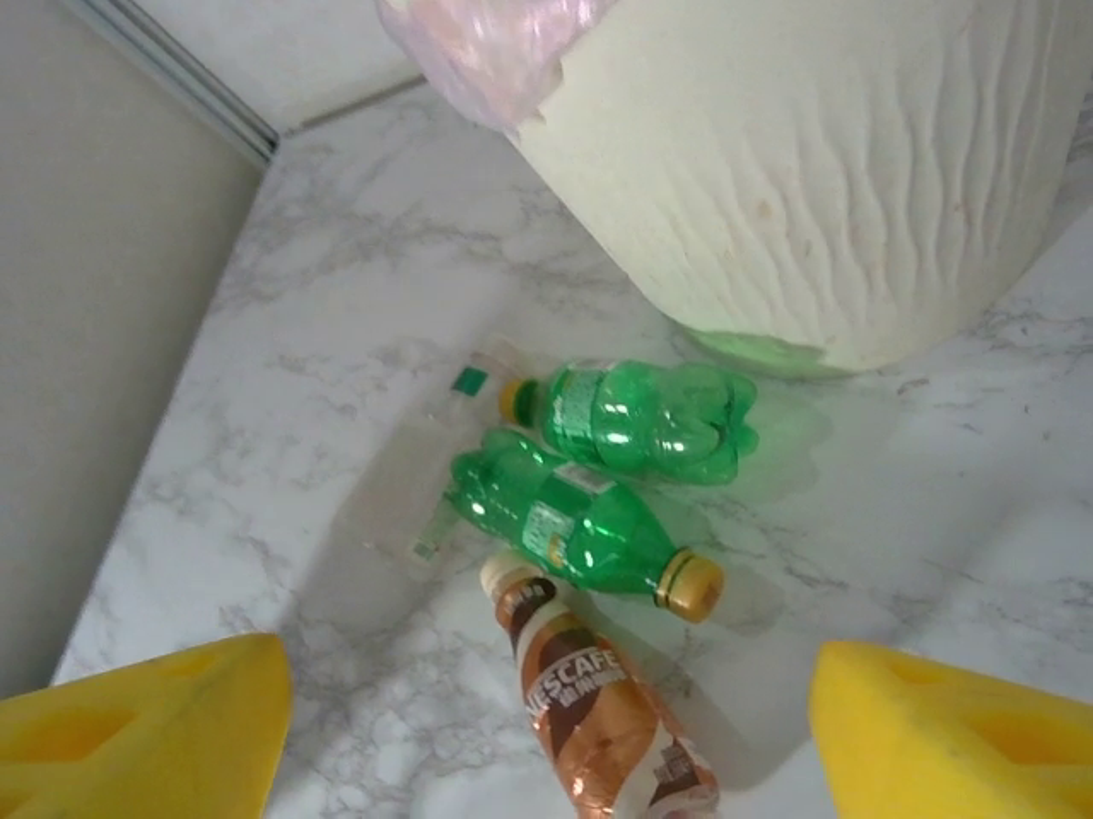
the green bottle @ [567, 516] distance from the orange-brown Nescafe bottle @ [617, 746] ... 10.5cm
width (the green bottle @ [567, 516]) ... 5.3cm
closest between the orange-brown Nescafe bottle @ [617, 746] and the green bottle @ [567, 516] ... The orange-brown Nescafe bottle
